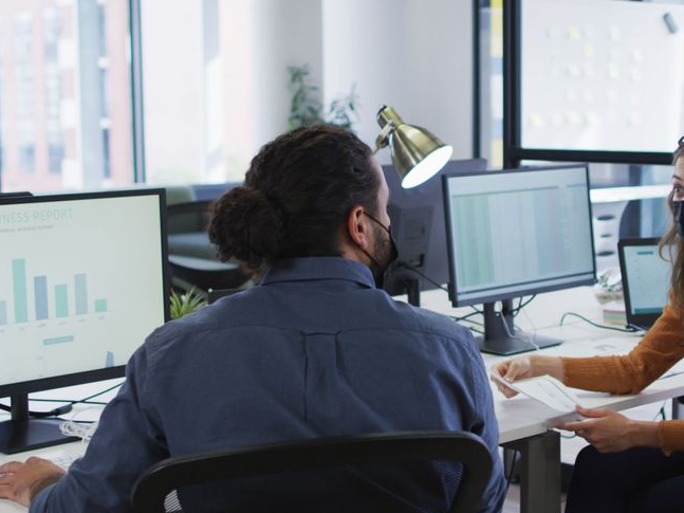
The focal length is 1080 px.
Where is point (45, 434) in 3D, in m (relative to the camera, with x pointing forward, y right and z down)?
(2.03, -0.54, 0.32)

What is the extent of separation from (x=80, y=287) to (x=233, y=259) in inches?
23.4

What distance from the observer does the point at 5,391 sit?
198 centimetres

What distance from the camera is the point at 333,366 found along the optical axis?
4.43 feet

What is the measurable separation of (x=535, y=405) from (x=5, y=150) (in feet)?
15.9

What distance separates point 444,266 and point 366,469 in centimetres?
174

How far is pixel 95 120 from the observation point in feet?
22.1

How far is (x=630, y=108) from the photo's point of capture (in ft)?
16.9

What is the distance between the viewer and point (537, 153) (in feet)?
14.8

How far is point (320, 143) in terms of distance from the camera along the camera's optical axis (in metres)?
1.48

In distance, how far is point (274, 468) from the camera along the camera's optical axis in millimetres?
1182

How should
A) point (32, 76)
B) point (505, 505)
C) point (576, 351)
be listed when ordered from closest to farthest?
1. point (576, 351)
2. point (505, 505)
3. point (32, 76)

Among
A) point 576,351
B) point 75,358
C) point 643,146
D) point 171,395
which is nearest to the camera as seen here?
point 171,395

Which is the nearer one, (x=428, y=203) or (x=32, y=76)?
(x=428, y=203)

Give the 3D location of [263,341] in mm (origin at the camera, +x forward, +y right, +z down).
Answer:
(1364, -97, 106)

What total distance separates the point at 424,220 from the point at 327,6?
410 centimetres

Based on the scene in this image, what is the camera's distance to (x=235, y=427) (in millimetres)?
1339

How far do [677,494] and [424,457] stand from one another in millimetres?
947

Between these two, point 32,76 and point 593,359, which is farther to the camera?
point 32,76

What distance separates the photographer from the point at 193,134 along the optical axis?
7.05m

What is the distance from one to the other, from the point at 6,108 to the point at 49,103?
30cm

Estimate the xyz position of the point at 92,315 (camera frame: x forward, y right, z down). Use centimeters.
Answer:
(205, -46, 11)

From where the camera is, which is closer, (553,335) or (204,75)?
(553,335)
